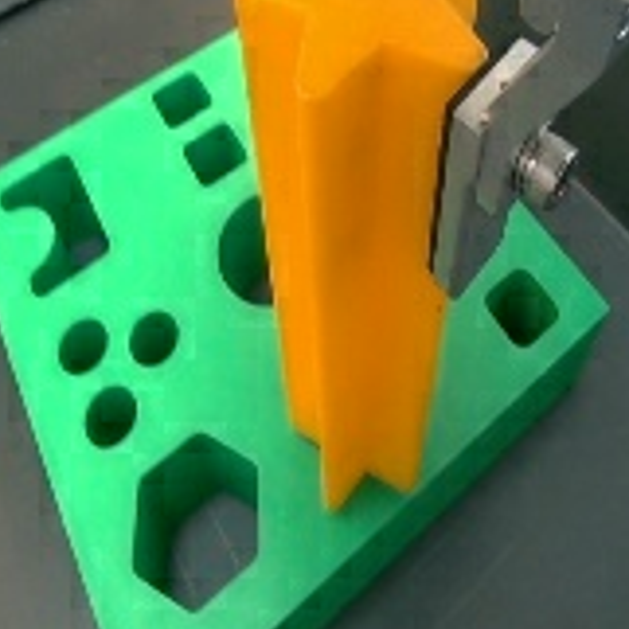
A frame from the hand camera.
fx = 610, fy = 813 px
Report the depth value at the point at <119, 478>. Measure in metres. Approximately 0.248 m.
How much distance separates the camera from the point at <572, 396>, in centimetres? 30.5 cm, roughly.
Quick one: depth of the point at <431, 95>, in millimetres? It's roughly 118 mm from the lens.
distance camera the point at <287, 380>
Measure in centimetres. That's 21.4 cm.
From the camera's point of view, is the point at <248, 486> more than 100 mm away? yes
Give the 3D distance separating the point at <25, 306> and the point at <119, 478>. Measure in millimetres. Around 84 mm, point to point.
